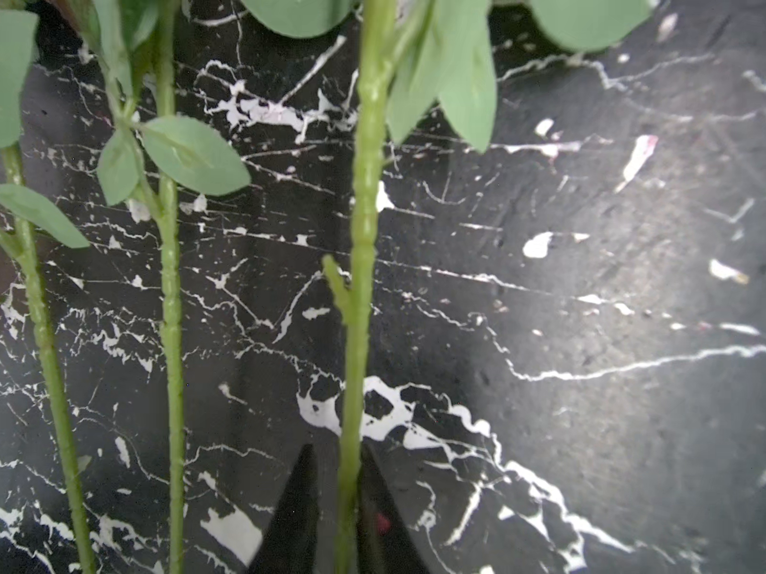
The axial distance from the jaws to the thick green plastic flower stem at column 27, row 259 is 5 centimeters.
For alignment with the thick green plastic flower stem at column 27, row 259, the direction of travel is left.
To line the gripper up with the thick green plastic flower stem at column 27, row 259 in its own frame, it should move 11 centimeters to the left and 4 centimeters up.
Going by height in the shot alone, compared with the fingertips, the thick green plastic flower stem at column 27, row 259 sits higher.
